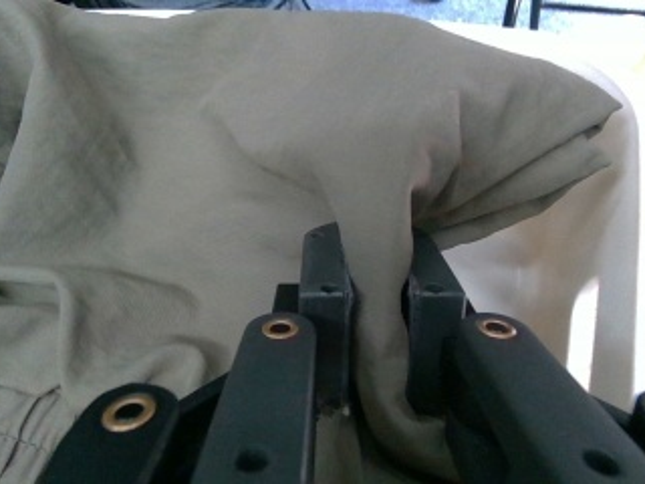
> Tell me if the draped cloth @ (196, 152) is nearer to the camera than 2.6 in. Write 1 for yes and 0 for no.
0
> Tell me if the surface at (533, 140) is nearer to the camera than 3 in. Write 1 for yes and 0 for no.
0
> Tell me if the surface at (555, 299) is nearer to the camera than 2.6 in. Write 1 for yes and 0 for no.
0
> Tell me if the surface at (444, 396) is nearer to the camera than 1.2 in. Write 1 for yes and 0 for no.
0
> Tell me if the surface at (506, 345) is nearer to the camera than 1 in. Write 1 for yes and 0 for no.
0
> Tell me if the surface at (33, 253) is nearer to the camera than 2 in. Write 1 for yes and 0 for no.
0
